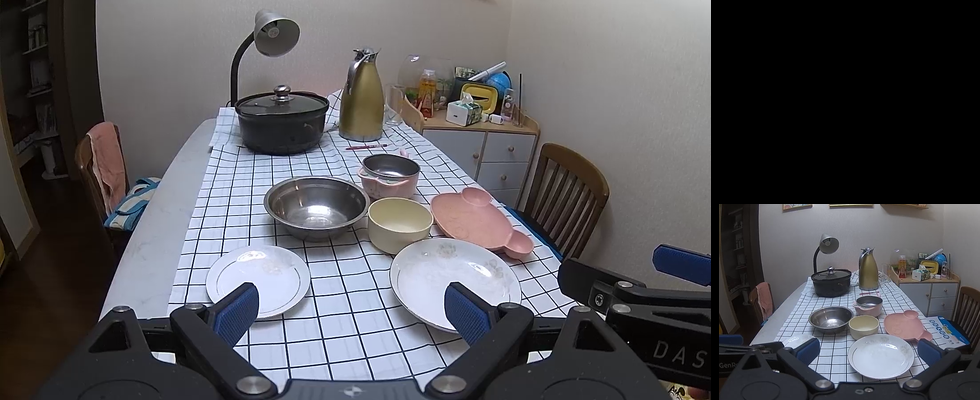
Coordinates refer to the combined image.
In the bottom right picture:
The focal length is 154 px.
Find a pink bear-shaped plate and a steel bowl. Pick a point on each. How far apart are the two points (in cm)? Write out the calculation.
Pink bear-shaped plate: pixel (904, 326), depth ≈ 62.1 cm
Steel bowl: pixel (830, 319), depth ≈ 66.4 cm
Difference in the image plane ≈ 31.8 cm
Depth difference = 66.4 - 62.1 = 4.3 cm
Total distance = √(difference in the image plane² + depth difference²) = √(31.8² + 4.3²) = 32.1 cm
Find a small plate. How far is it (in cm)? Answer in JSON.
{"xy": [798, 340], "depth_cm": 51.4}
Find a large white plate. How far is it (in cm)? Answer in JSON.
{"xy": [880, 356], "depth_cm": 46.5}
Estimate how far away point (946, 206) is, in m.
1.142
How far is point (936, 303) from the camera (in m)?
1.236
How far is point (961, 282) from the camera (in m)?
1.163
